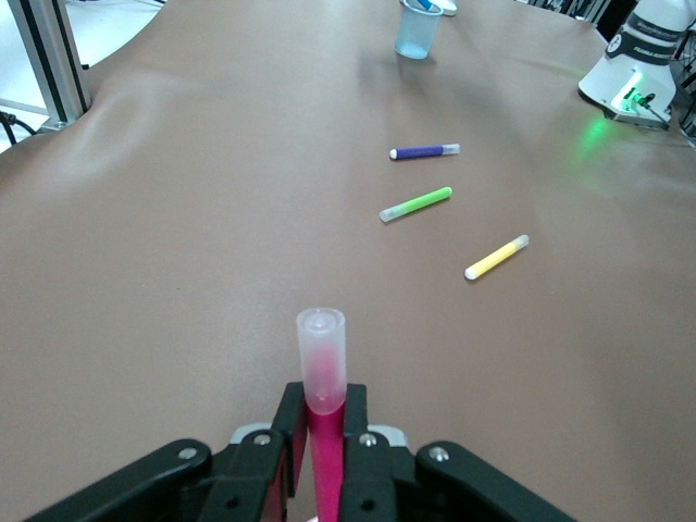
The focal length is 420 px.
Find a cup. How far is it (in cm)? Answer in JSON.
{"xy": [419, 21], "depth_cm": 92.0}
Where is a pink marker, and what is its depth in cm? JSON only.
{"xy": [320, 325], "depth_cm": 13.6}
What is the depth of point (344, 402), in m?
0.15
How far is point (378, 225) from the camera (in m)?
0.56
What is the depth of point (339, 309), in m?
0.46
